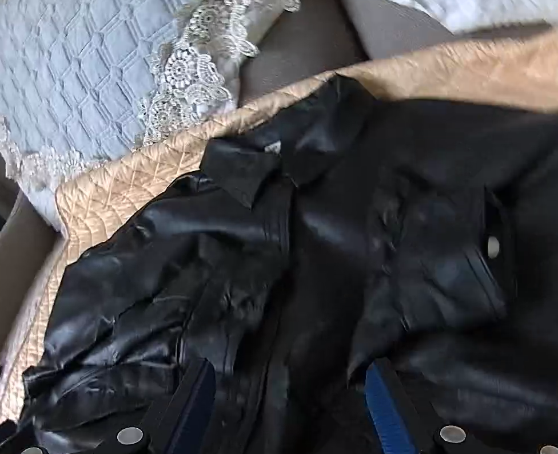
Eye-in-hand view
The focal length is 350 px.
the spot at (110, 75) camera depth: 0.404 m.
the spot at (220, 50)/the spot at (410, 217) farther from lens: The spot at (220, 50).
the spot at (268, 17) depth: 0.331 m.
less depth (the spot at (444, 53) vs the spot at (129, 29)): The spot at (444, 53).
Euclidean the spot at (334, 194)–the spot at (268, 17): 0.214 m.
